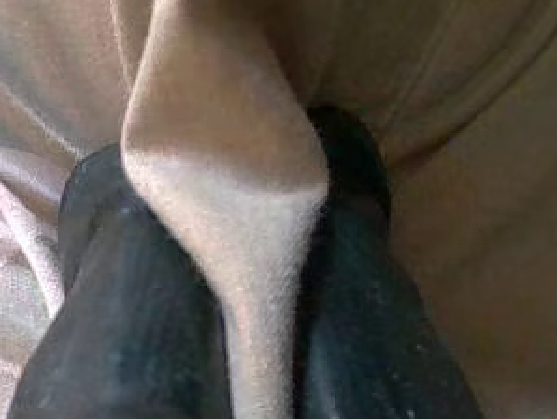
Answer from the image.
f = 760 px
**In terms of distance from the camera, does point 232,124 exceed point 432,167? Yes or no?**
no

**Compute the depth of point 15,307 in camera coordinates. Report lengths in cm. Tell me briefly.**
Roughly 9.0 cm from the viewpoint.

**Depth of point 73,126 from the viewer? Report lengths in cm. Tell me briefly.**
Maybe 8.9 cm.

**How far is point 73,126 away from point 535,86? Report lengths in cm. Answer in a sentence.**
It comes to 6.3 cm.

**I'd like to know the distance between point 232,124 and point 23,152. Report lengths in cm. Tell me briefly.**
Just about 4.0 cm.

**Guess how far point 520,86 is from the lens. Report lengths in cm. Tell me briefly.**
10.5 cm, roughly.

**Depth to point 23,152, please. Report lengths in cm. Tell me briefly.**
Approximately 9.2 cm.

